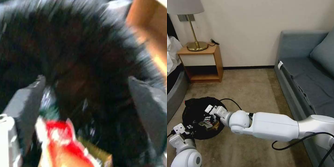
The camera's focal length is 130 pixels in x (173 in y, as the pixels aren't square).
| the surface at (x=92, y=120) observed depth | 13 inches. |
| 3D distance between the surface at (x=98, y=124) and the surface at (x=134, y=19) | 31 inches. |
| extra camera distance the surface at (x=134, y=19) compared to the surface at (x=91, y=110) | 24 inches. |
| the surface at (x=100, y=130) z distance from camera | 13 inches. |
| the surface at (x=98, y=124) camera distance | 13 inches. |
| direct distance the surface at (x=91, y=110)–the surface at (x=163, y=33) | 36 inches. |
